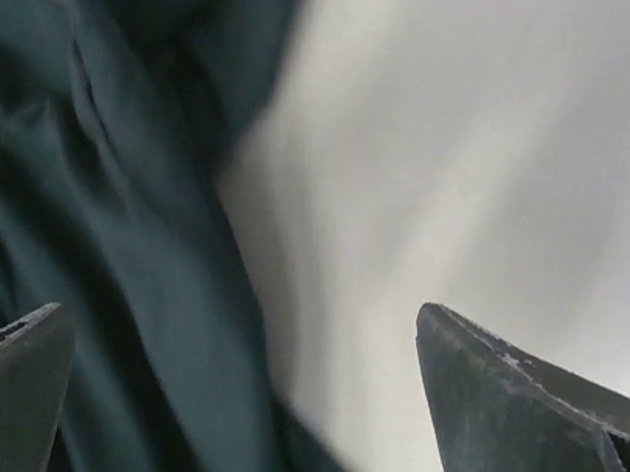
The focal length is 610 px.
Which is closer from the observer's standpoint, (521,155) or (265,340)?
(521,155)

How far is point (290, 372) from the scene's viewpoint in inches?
8.80

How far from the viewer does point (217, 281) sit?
20.5cm

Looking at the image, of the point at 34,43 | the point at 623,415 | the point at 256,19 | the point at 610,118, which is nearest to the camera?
the point at 623,415

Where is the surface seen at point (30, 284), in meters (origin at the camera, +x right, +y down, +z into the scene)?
(-0.122, 0.021, 0.249)

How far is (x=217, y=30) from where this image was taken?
0.194m

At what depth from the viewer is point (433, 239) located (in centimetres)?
18.7

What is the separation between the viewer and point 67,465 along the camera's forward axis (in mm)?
264

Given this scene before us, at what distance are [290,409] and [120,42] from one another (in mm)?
144

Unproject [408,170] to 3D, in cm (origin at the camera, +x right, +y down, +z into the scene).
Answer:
(2.8, -2.0, 18.3)

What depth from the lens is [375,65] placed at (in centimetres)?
17.8

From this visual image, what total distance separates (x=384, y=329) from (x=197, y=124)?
0.308 feet

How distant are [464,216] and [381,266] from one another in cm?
3.1

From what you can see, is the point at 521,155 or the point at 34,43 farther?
the point at 34,43

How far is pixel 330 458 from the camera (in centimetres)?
22.7

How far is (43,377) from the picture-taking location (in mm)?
122

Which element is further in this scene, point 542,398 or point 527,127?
point 527,127

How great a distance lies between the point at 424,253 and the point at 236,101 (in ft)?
0.254

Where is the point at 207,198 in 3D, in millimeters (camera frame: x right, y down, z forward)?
(-37, -13, 204)

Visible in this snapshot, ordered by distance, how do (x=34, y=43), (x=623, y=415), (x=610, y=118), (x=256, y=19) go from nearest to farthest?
(x=623, y=415) < (x=610, y=118) < (x=256, y=19) < (x=34, y=43)

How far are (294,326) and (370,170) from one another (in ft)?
0.211

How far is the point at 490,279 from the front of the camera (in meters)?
0.184

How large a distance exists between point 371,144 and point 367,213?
0.072 feet
